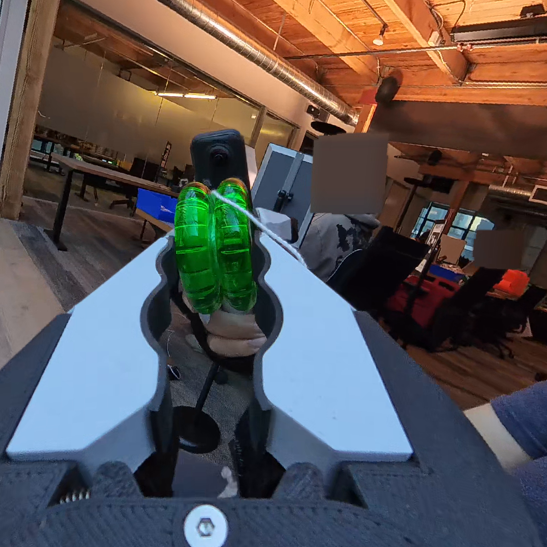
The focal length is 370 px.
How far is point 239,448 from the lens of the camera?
0.936 feet

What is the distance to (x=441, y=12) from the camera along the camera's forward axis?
4.385 m

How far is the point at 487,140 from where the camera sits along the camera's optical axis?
517.3 centimetres

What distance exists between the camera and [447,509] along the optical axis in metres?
0.060

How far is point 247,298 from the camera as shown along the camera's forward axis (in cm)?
14.7

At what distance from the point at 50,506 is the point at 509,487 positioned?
0.072 m

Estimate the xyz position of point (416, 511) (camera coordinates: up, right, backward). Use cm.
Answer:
(-3.6, 2.0, -6.0)

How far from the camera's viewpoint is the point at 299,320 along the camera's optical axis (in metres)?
0.093

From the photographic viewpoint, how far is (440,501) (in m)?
0.061

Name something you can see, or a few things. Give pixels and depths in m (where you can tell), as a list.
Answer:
- translucent green yoyo [196, 259]: 0.128 m
- white string [253, 218]
- wooden post [38, 45]: 2.830 m

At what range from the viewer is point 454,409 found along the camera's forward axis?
0.252 feet

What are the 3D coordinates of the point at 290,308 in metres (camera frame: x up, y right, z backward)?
(-0.009, 0.003, -0.097)
